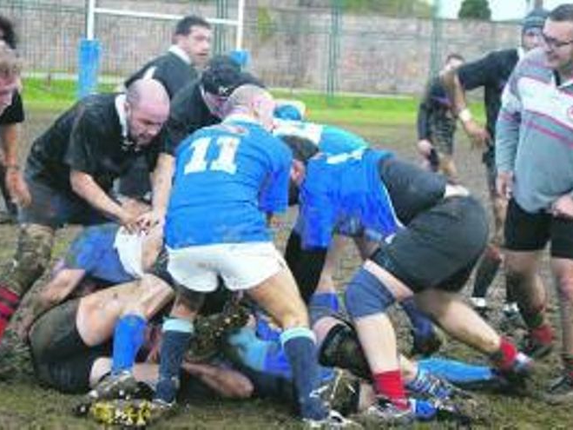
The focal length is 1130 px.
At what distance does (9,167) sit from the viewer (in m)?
6.93

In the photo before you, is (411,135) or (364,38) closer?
(411,135)

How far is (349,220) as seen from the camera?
599cm

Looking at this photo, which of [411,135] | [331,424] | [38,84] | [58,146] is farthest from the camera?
[38,84]

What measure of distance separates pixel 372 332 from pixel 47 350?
5.83 feet

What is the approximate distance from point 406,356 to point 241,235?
2.18 metres

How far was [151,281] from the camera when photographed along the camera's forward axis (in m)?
6.07

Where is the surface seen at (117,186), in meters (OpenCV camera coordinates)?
(-1.35, -0.23, 9.03)

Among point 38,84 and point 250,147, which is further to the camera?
point 38,84

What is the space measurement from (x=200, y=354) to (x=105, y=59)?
85.3 feet

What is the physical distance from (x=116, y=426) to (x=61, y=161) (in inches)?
86.6

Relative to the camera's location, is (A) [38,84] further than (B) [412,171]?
Yes

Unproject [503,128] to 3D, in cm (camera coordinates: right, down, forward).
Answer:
(141, -56, 738)

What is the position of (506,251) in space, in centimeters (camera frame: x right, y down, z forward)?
(139, 23, 714)

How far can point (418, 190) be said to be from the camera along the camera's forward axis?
588 centimetres

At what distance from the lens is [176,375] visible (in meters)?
5.79

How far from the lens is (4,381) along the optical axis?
249 inches

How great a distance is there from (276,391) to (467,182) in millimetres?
11936

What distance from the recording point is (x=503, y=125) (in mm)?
7372

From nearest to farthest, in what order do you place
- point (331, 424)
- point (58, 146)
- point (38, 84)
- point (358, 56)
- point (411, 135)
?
point (331, 424) → point (58, 146) → point (411, 135) → point (38, 84) → point (358, 56)

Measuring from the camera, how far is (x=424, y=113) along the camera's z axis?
1133 cm

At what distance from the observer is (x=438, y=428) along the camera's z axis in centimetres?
574

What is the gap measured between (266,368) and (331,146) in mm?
1239
